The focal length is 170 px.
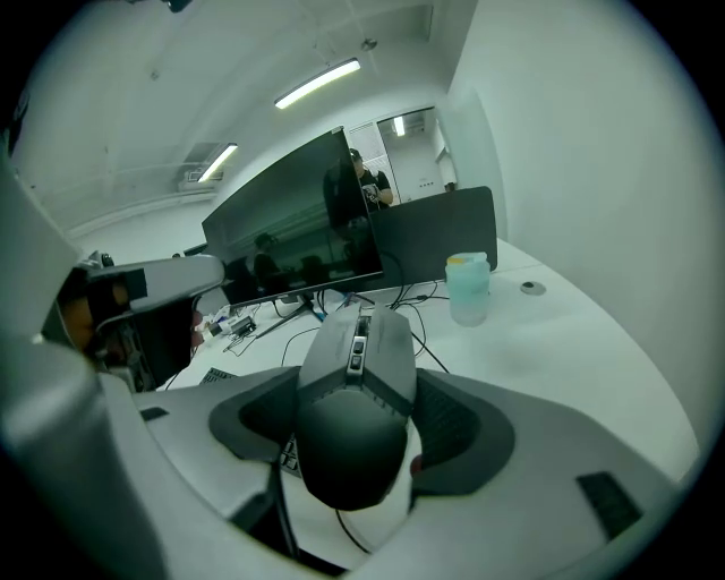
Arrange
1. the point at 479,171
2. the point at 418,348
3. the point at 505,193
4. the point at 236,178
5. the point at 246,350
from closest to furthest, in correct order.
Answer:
the point at 418,348 → the point at 246,350 → the point at 505,193 → the point at 479,171 → the point at 236,178

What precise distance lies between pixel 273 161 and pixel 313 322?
3.393m

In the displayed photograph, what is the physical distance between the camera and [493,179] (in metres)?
1.419

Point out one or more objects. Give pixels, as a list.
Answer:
- black wired mouse [357, 385]

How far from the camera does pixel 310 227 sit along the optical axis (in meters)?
0.387

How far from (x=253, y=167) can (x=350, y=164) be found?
370.6cm

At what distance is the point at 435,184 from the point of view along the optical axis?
241.8 cm

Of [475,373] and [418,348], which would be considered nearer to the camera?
[475,373]

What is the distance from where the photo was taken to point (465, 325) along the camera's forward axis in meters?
0.310

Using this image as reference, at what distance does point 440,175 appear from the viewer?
2.330 m

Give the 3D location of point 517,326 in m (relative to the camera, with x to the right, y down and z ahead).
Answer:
(0.295, 0.076, 0.256)

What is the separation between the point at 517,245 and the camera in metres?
1.376

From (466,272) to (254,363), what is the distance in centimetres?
55.7

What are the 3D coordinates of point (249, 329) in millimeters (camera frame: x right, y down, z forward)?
(-440, 164, 590)

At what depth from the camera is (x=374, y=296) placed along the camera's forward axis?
0.539 meters

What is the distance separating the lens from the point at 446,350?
0.280m

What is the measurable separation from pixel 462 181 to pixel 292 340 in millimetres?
2841

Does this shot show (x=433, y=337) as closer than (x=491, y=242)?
Yes
